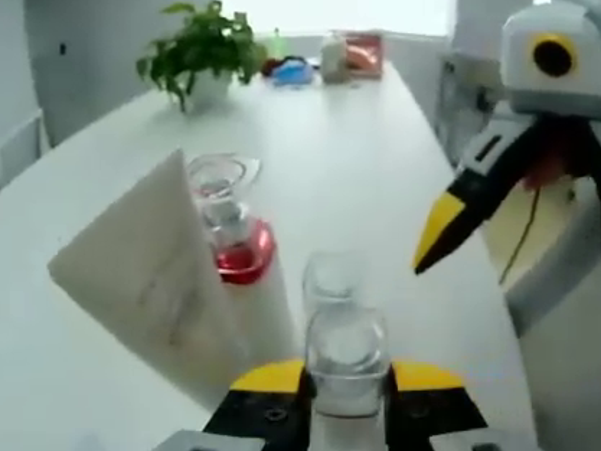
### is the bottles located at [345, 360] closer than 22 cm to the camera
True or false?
true

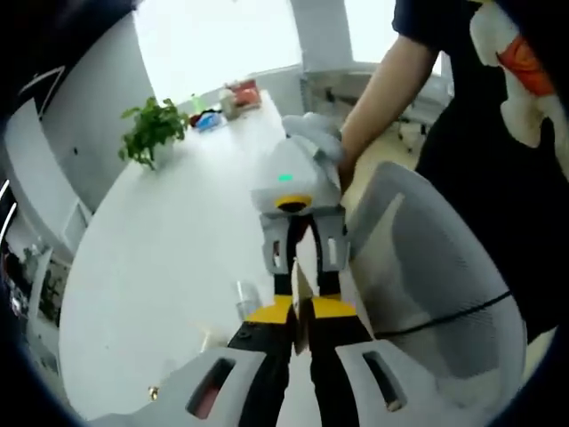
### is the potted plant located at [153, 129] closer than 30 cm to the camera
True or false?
false

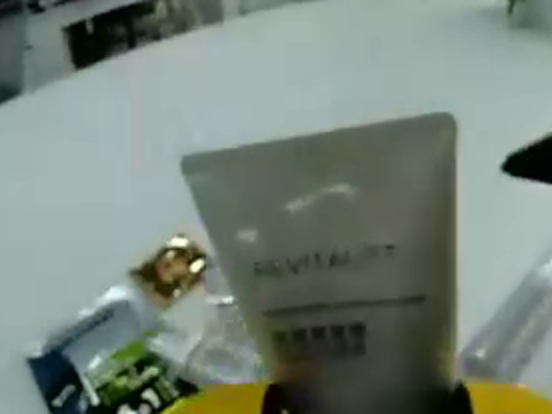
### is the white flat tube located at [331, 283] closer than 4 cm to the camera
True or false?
false

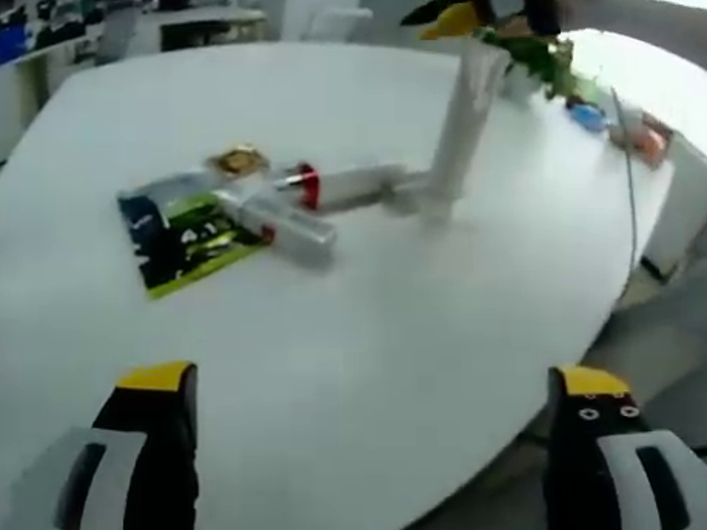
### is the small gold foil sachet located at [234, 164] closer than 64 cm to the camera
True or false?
true

